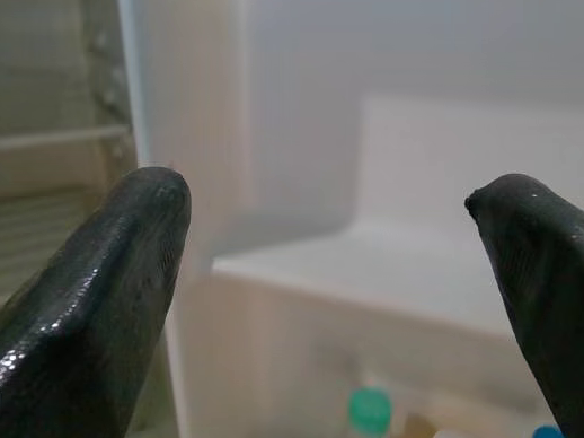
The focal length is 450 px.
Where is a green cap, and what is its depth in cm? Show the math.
Pixel: (371, 406)
Opposite edges: (348, 413), (391, 413)
Size in the image = 391 - 348 = 43 px
True size: about 3.0 cm
Depth = focal length * true size / size in the image = 450 * 3.0 / 43 = 31.4 cm
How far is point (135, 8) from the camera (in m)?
0.207
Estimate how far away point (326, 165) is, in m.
0.284
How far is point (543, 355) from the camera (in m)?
0.076
